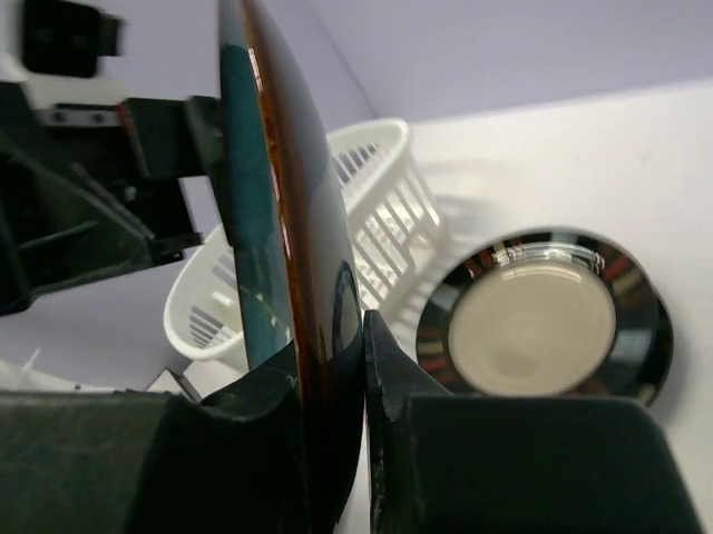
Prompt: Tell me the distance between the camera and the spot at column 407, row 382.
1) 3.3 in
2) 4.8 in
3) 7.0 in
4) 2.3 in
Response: 1

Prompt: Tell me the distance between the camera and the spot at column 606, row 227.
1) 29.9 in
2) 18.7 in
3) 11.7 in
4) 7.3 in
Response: 2

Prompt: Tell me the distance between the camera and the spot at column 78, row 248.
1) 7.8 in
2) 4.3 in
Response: 1

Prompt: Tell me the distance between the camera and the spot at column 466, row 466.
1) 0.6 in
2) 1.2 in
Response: 2

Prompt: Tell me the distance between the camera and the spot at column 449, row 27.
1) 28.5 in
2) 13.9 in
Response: 1

